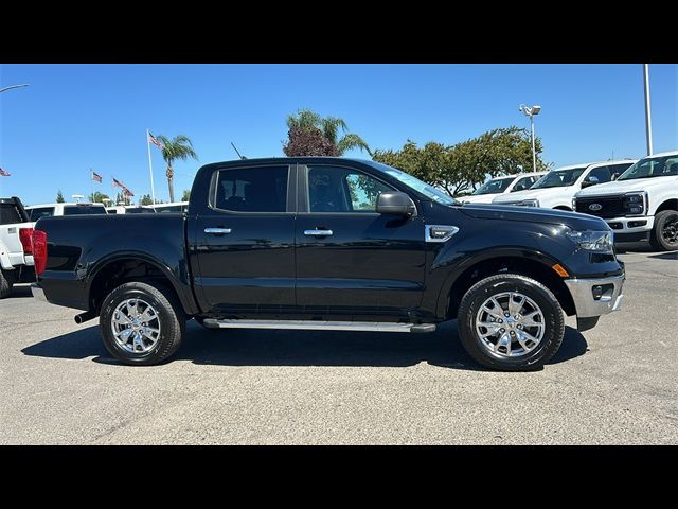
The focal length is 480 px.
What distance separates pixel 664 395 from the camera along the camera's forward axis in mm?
3520

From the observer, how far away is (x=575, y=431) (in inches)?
120

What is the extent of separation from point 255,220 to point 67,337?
329 cm

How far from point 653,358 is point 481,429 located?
86.9 inches

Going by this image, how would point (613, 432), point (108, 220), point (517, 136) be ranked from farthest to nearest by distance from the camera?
point (517, 136), point (108, 220), point (613, 432)

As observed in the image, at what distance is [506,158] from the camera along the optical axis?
37406mm

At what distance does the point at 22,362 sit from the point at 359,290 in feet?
12.1

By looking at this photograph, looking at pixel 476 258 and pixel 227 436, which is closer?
pixel 227 436

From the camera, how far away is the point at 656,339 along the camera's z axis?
481 centimetres

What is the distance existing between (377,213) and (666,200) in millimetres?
9058

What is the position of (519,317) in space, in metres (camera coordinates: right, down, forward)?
(1.53, 0.54, 4.09)

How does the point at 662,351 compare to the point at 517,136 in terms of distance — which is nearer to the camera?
the point at 662,351

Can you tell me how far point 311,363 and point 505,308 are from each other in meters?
1.85

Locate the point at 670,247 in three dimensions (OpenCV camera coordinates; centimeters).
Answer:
(718, -15, 1045)

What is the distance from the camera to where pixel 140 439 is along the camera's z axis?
3.21 m

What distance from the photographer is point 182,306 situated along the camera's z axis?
479cm

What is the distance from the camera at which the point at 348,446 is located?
298 cm

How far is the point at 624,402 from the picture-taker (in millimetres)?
3428

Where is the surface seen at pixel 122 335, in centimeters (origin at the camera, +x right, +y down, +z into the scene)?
(-214, 80, 475)

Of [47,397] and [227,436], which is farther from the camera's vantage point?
[47,397]

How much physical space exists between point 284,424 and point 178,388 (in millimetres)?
1258

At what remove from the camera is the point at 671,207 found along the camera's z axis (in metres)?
10.6

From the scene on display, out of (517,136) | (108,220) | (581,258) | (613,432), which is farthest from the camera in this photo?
(517,136)
